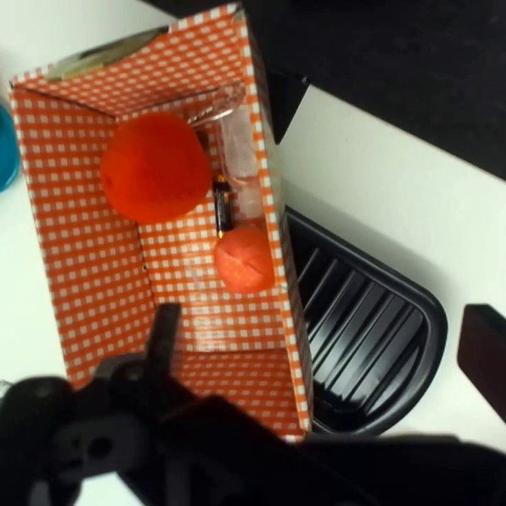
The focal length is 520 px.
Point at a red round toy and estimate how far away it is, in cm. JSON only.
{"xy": [156, 167], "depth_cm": 36.0}
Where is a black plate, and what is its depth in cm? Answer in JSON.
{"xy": [377, 324], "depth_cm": 42.0}
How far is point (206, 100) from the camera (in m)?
0.41
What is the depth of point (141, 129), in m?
0.36
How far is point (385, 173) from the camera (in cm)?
39.7
